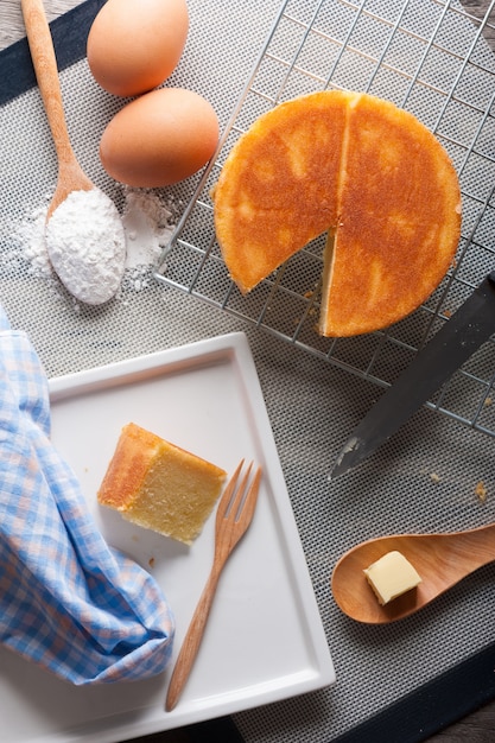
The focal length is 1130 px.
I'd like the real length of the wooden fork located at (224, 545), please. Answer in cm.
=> 12.6 cm
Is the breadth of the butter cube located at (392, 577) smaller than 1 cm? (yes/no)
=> no
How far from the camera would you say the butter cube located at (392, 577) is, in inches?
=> 21.2 in
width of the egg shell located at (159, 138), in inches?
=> 1.6 in
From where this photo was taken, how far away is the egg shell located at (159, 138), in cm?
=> 50.4 cm
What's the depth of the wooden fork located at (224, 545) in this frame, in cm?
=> 54.9 cm
